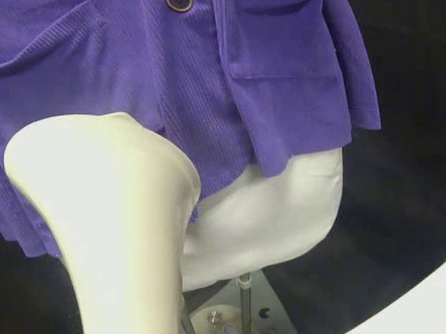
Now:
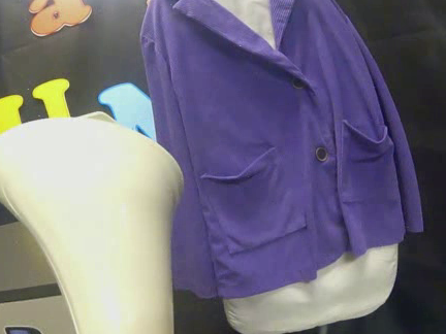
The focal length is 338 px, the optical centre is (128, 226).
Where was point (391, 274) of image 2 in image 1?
[334, 197]
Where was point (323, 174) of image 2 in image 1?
[188, 34]
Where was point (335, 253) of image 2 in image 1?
[229, 168]
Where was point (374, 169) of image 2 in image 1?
[290, 26]
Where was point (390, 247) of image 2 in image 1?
[330, 154]
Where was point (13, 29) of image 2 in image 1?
out of view
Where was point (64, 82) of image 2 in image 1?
out of view
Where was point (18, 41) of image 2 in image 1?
out of view
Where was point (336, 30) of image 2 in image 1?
out of view
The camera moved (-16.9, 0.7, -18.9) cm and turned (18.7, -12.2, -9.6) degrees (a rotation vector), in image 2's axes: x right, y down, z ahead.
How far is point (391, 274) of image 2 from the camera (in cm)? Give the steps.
Same point in image 1: (334, 197)
Lens distortion: too large to triangulate
Estimated depth ≈ 44.7 cm
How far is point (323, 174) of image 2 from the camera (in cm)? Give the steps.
Same point in image 1: (188, 34)
Lens distortion: too large to triangulate
Estimated depth ≈ 43.2 cm
